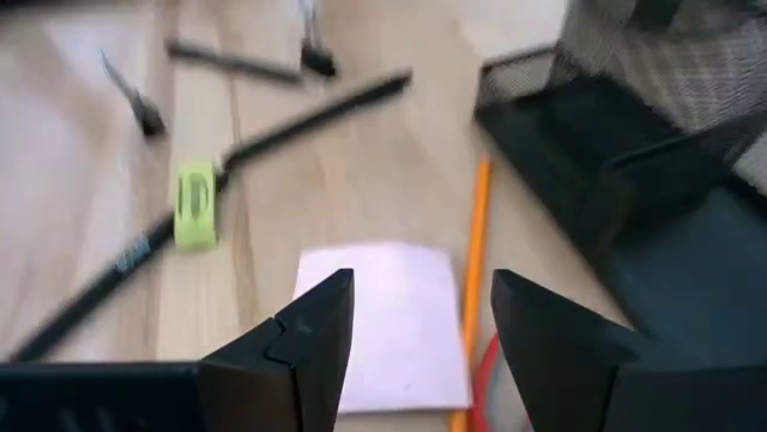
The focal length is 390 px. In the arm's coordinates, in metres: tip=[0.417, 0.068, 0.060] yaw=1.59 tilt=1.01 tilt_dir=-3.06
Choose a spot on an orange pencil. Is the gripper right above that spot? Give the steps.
Orange pencil: at (472, 292)
Spot straight below the gripper: (425, 359)
Error right in the picture: about 0.024 m
Error up in the picture: about 0.030 m
Picture right, in the arm's axes = (cos(yaw), sin(yaw)) = (cos(1.59), sin(1.59)) = (-0.019, 1.000)
Picture up, in the arm's axes = (-sin(yaw), cos(yaw)) = (-1.000, -0.019)
Move = error right * picture right + error up * picture up = 0.024 * (-0.019, 1.000) + 0.030 * (-1.000, -0.019) = (-0.030, 0.023) m
Goal = tip + move = (0.417, 0.068) + (-0.030, 0.023) = (0.387, 0.091) m
Distance to move = sqrt((-0.030)^2 + 0.023^2) = 0.038 m
Lined up (within 0.02 m)? 0.038 >= 0.02, so no
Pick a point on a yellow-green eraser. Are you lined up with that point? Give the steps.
Yellow-green eraser: at (195, 196)
Spot straight below the gripper: (425, 359)
Error right in the picture: about -0.119 m
Error up in the picture: about 0.084 m
Picture right, in the arm's axes = (cos(yaw), sin(yaw)) = (cos(1.59), sin(1.59)) = (-0.019, 1.000)
Picture up, in the arm's axes = (-sin(yaw), cos(yaw)) = (-1.000, -0.019)
Move = error right * picture right + error up * picture up = -0.119 * (-0.019, 1.000) + 0.084 * (-1.000, -0.019) = (-0.082, -0.121) m
Goal = tip + move = (0.417, 0.068) + (-0.082, -0.121) = (0.335, -0.053) m
Distance to move = sqrt((-0.082)^2 + (-0.121)^2) = 0.146 m
Lined up (within 0.02 m)? 0.146 >= 0.02, so no
